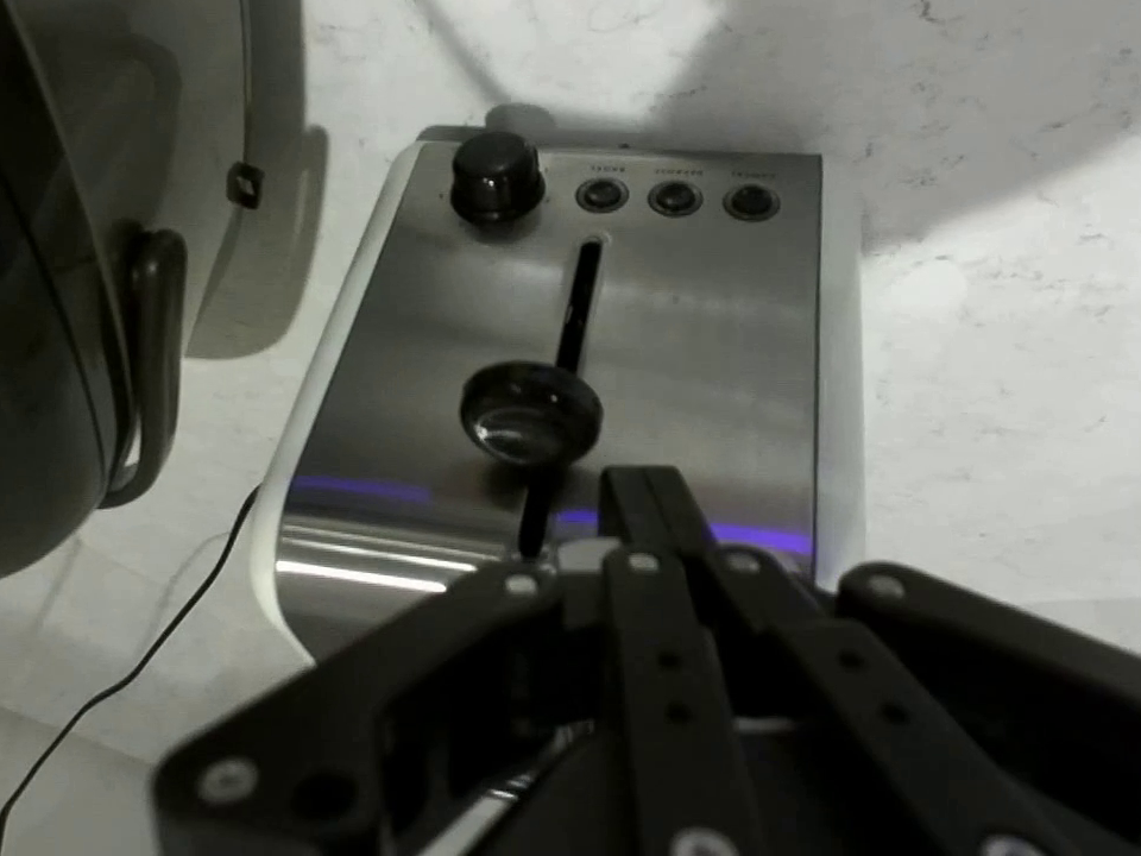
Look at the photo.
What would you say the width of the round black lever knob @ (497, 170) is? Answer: 27 millimeters
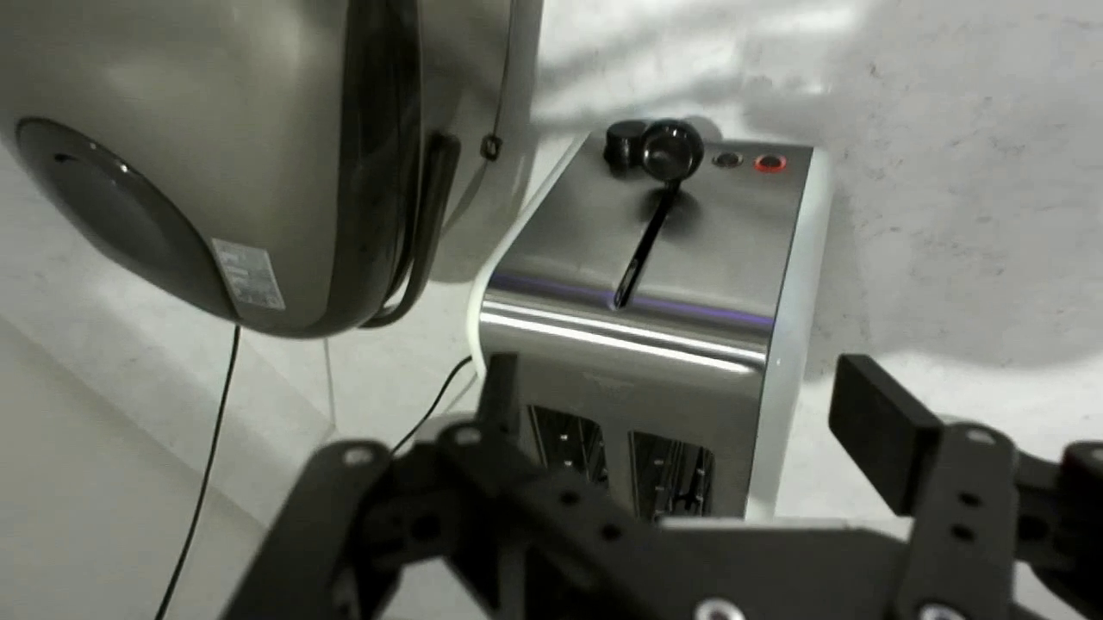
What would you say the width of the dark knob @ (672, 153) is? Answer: 30 millimeters
